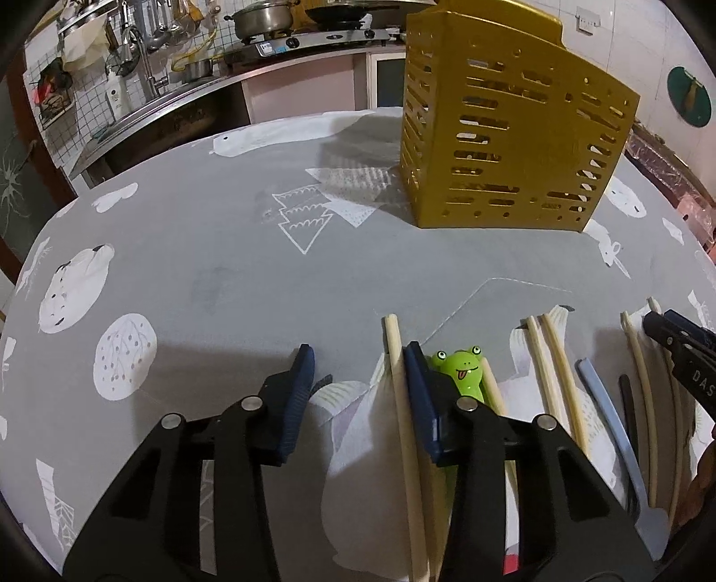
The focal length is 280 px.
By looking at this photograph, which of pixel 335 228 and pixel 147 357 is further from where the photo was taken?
pixel 335 228

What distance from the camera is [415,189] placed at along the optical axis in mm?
165

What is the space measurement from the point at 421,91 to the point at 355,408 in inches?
6.51

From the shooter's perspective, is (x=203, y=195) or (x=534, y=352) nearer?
(x=534, y=352)

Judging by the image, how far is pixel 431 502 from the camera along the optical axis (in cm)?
8.3

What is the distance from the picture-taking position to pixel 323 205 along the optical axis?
0.597 feet

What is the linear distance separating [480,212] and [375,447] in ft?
0.48

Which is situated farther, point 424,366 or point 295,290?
point 295,290

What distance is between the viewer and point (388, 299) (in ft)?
0.46

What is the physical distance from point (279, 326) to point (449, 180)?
12.1cm

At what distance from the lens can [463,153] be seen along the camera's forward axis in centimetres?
12.9

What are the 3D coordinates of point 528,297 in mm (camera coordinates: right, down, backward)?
(98, 7, -137)

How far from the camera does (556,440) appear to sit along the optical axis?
0.05m

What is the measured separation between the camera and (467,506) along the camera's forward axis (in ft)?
0.13

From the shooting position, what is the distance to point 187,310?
137mm

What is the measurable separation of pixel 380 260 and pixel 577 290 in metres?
0.13

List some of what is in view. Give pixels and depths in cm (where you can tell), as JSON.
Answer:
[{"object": "yellow slotted utensil holder", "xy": [510, 134], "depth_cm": 11.6}, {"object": "green frog-handled utensil", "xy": [463, 369], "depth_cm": 10.3}, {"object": "pale blue utensil", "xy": [603, 403]}]

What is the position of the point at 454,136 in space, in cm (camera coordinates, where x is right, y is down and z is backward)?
(5.0, -7.6, -12.1)
